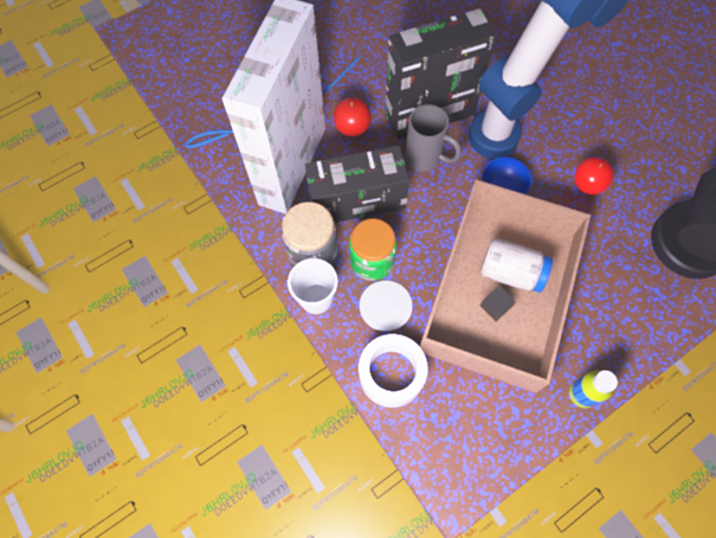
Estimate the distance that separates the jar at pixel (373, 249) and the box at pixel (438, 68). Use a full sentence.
The direct distance between the jar at pixel (373, 249) and the box at pixel (438, 68) works out to 320 millimetres.
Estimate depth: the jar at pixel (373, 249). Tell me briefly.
The depth of the jar at pixel (373, 249) is 984 millimetres.
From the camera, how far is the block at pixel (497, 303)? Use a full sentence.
From the lens, the block at pixel (497, 303) is about 1016 millimetres away.
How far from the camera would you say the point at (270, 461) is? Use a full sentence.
The range from the camera to the point at (270, 461) is 1573 millimetres.
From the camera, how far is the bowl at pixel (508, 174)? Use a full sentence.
The camera is separated from the bowl at pixel (508, 174) by 1136 millimetres.
